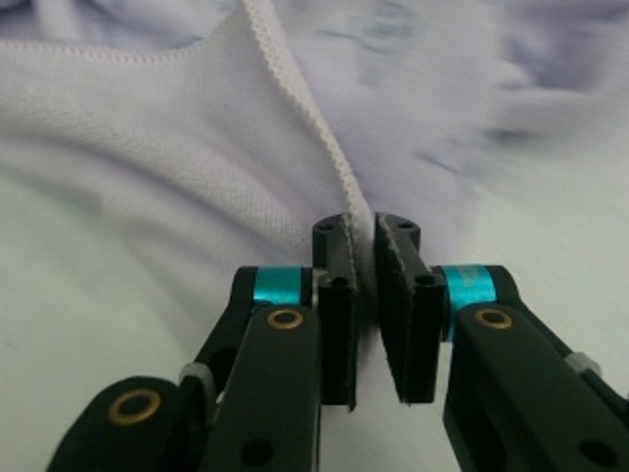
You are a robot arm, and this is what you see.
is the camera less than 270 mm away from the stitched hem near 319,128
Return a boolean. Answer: true
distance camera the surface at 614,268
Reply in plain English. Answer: The estimated depth of the surface at 614,268 from the camera is 5.5 in.
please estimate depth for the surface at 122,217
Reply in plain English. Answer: Relative to the camera, the surface at 122,217 sits at a depth of 4.7 in.
